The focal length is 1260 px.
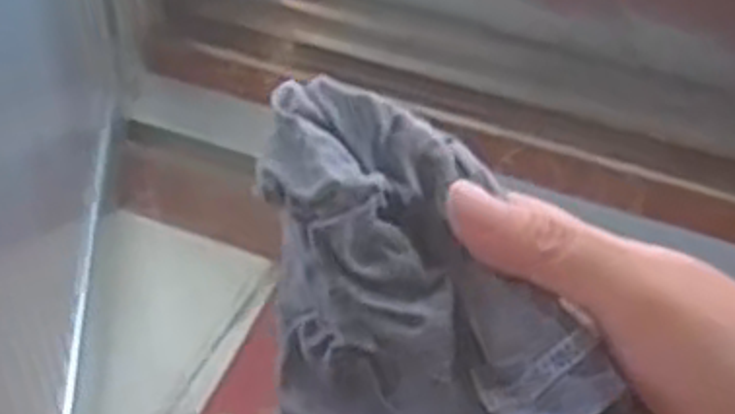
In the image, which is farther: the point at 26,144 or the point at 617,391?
the point at 26,144

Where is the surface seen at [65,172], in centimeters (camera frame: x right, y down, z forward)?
(-25.1, -2.9, 103.4)

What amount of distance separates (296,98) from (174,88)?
0.987 meters

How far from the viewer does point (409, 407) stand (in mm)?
363

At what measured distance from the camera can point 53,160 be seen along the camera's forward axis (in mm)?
1000

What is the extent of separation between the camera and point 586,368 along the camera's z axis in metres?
0.341

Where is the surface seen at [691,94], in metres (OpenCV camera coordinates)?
(0.333, -0.116, 1.338)

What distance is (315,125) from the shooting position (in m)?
0.357

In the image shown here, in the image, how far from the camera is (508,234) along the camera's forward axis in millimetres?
343

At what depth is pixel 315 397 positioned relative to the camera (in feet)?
1.253

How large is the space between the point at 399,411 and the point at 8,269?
0.540 metres

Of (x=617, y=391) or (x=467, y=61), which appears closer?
(x=617, y=391)

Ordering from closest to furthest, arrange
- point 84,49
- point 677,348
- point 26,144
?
point 677,348
point 26,144
point 84,49

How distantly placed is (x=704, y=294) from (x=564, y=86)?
3.476ft

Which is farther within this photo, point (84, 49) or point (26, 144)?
point (84, 49)

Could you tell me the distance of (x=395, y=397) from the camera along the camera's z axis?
1.198 feet

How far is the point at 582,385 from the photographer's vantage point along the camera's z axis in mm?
340

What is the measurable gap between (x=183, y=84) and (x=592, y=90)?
17.17 inches

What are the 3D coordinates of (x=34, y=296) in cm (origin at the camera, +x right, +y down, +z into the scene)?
(-24.9, 6.7, 92.6)

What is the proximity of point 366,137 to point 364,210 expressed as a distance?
24mm

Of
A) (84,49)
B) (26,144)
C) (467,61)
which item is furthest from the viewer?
(467,61)

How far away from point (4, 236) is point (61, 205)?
0.179 meters

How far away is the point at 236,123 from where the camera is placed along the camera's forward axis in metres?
1.303
